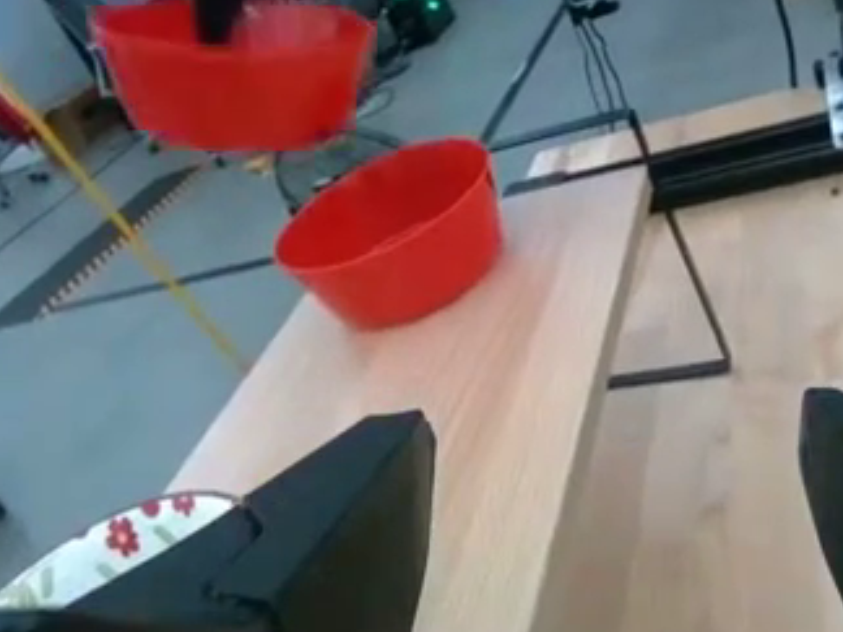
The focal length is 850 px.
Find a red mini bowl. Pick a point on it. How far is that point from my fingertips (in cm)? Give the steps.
Where the fingertips would meet: pixel (608, 421), depth ≈ 11.0 cm
Red mini bowl: pixel (253, 94), depth ≈ 35.4 cm
Ahead = object depth − fingertip depth = 35.4 − 11.0 = 24.4 cm
Right of the fingertips ≈ -12.7 cm
Down from the fingertips ≈ -9.5 cm
Straight-line distance = √(ahead² + right² + down²) = √(24.4² + (-12.7)² + (-9.5)²) = 29.1 cm
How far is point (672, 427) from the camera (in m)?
0.492
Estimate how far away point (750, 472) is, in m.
0.444
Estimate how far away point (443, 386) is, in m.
0.352
